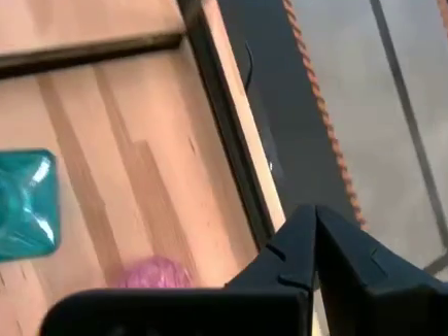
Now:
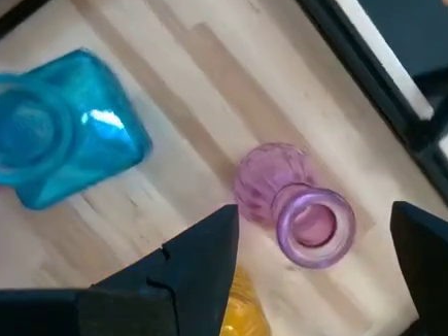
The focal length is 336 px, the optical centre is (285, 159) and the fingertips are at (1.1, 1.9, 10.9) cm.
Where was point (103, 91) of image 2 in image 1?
[48, 192]
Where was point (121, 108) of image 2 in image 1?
[55, 206]
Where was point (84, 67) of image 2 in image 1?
[42, 164]
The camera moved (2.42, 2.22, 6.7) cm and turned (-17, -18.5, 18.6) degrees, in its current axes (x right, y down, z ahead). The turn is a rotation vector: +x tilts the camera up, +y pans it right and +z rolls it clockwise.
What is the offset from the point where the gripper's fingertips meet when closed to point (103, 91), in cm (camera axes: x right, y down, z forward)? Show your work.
Same point in image 1: (48, 192)
Lens distortion: small
Corrected for the turn = (48, 192) rotated by (17, 18.5, -18.6) degrees = (189, 142)
Parallax in x = 189 − 103 = 86 px
Pixels from centre = 189 − 285 = -96 px
Depth = (focal length × move right − pixels from centre × move ahead) / parallax = (336 × 2.42 − (-96) × 6.7) / 86 = (813.12 − (-643.2)) / 86 = 1456.32 / 86 = 16.9 cm
Right of the camera = (x − centre x) × depth / focal length = (103 − 285) × 16.9 / 336 = -9.2 cm
Down from the camera = (y − centre y) × depth / focal length = (91 − 159) × 16.9 / 336 = -3.4 cm
From the fingertips = (right, down, depth) − fingertips = (-9.2, -3.4, 16.9) − (1.1, 1.9, 10.9) = (-10.3, -5.3, 6.0) cm
Between the fingers? no
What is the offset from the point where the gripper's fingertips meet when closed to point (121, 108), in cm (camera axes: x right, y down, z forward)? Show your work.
Same point in image 1: (55, 206)
Lens distortion: small
Corrected for the turn = (55, 206) rotated by (17, 18.5, -18.6) degrees = (198, 151)
Parallax in x = 198 − 121 = 77 px
Pixels from centre = 198 − 285 = -87 px
Depth = (focal length × move right − pixels from centre × move ahead) / parallax = (336 × 2.42 − (-87) × 6.7) / 77 = (813.12 − (-582.9)) / 77 = 1396.02 / 77 = 18.1 cm
Right of the camera = (x − centre x) × depth / focal length = (121 − 285) × 18.1 / 336 = -8.8 cm
Down from the camera = (y − centre y) × depth / focal length = (108 − 159) × 18.1 / 336 = -2.7 cm
From the fingertips = (right, down, depth) − fingertips = (-8.8, -2.7, 18.1) − (1.1, 1.9, 10.9) = (-9.9, -4.6, 7.2) cm
Between the fingers? no
